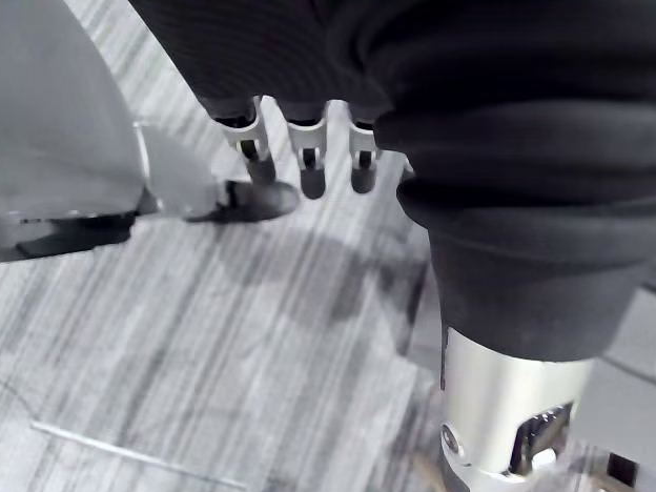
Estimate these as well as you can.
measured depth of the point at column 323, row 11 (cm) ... 6
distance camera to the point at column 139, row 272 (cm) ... 52
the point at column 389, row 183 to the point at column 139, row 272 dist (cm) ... 46
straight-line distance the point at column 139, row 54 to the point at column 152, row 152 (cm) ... 44
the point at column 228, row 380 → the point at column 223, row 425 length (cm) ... 7
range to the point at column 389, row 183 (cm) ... 62
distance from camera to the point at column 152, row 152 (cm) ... 27
